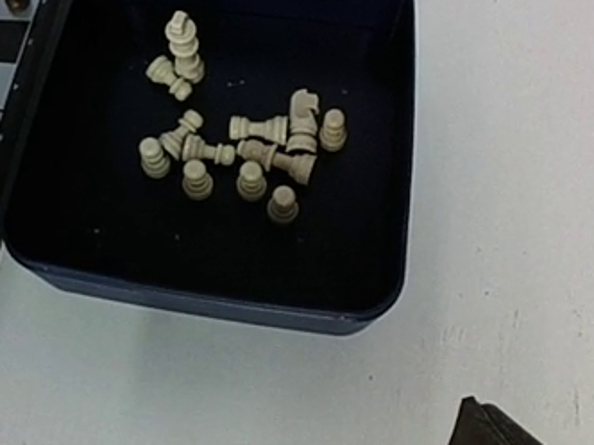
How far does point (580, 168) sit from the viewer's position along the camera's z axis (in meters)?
0.35

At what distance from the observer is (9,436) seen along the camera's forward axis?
28.0cm

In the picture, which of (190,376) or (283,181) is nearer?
(190,376)

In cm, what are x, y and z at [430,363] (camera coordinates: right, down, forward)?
(6.9, 7.3, 30.8)

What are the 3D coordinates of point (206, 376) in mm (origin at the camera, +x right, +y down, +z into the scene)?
(-43, 77, 299)

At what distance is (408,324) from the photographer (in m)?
0.31

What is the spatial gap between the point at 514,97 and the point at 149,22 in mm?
229

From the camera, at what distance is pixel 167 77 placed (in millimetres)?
335

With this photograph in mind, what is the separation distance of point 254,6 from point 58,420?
0.25 metres

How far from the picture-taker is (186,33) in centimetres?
30.3

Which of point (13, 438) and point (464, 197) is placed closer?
point (13, 438)

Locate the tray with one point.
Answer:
(390, 251)

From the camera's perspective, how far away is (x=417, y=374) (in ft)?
1.00

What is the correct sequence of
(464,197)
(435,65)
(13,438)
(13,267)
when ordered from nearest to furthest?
(13,438), (13,267), (464,197), (435,65)

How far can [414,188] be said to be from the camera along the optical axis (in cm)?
33.6

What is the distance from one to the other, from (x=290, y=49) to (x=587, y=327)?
0.24 meters

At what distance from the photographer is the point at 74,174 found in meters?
0.32

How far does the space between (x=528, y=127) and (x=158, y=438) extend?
0.27 m
